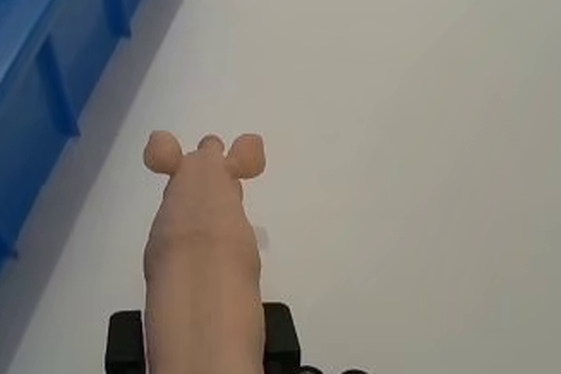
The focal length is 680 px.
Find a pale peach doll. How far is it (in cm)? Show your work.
Location: (205, 244)
Edges: (144, 301), (261, 301)
Size in the image = 261 - 144 = 117 px
True size ≈ 2.7 cm
Depth = focal length * true size / size in the image = 680 * 2.7 / 117 = 15.7 cm
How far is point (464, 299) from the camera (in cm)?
20.0
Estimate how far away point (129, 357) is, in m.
0.156
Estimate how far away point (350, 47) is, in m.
0.254
